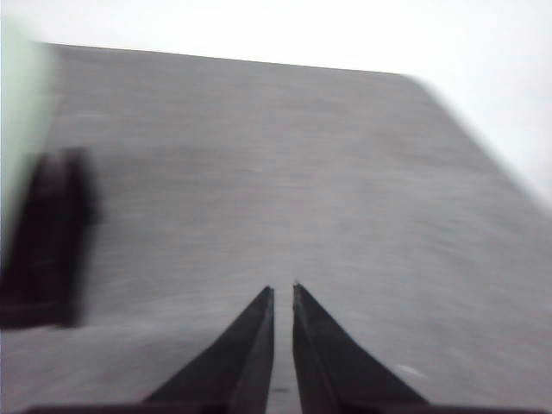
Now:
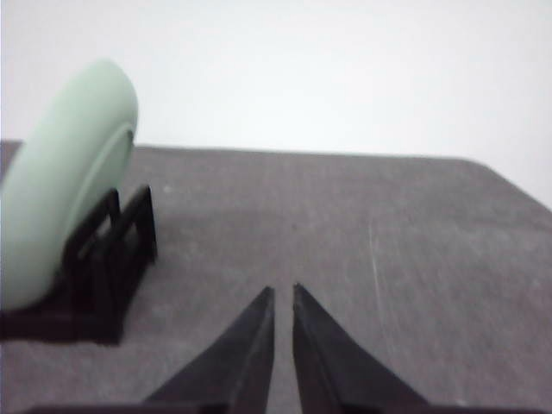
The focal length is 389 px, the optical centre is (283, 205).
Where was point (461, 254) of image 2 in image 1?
[407, 201]
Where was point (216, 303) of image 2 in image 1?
[174, 274]
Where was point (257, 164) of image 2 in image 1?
[194, 78]
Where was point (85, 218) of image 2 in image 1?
[16, 215]
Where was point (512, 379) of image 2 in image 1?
[451, 337]
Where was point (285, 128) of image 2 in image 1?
[224, 32]
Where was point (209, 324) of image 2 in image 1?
[170, 302]
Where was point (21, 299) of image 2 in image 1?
out of view
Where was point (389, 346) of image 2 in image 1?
[348, 311]
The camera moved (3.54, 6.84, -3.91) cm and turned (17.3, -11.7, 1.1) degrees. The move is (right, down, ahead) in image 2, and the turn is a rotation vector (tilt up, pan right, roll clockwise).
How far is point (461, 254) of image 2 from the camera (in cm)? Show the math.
Match in image 1: (407, 201)
Lens distortion: small
With the camera's turn undone = (407, 201) rotated by (-17.3, 11.7, -1.1) degrees = (512, 324)
Disparity in y = 324 - 254 = 70 px
Pixels from centre = 324 - 205 = 119 px
Depth = (focal length * move down - pixels from centre * move ahead) / disparity = (389 * 6.84 - 119 * (-3.91)) / 70 = (2660.76 - (-465.29)) / 70 = 3126.05 / 70 = 44.7 cm
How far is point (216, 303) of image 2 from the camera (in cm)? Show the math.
Match in image 1: (174, 274)
Lens distortion: small
With the camera's turn undone = (174, 274) rotated by (-17.3, 11.7, -1.1) degrees = (252, 403)
Disparity in y = 403 - 303 = 100 px
Pixels from centre = 403 - 205 = 198 px
Depth = (focal length * move down - pixels from centre * move ahead) / disparity = (389 * 6.84 - 198 * (-3.91)) / 100 = (2660.76 - (-774.18)) / 100 = 3434.94 / 100 = 34.3 cm
